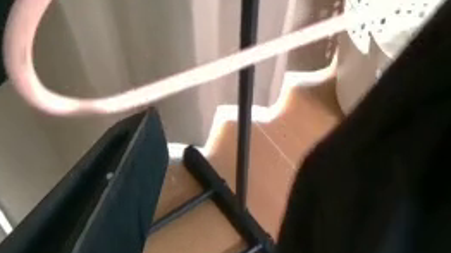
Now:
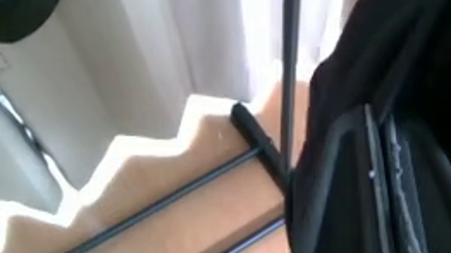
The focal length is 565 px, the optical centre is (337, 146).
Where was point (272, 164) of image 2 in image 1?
[227, 205]
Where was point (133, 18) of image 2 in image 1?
[89, 68]
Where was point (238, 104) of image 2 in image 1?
[190, 147]
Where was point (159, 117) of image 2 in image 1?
hidden
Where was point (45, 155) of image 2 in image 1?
out of view
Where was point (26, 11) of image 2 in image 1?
out of view
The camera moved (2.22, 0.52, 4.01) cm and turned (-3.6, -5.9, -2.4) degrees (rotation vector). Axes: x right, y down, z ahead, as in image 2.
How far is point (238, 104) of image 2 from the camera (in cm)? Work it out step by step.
Match in image 1: (190, 147)
Lens distortion: small
With the camera's turn undone = (190, 147) rotated by (3.6, 5.9, 2.4) degrees = (251, 107)
Shift in x = 251 − 238 = 13 px
Pixels from centre = 251 − 337 = -86 px
Depth = (focal length × move right − pixels from centre × move ahead) / shift = (565 × 2.22 − (-86) × 4.01) / 13 = (1254.3 − (-344.86)) / 13 = 1599.16 / 13 = 123.0 cm
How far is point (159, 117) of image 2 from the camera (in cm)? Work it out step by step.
Match in image 1: hidden, so can't triangulate
Estimated depth ≈ 108.3 cm
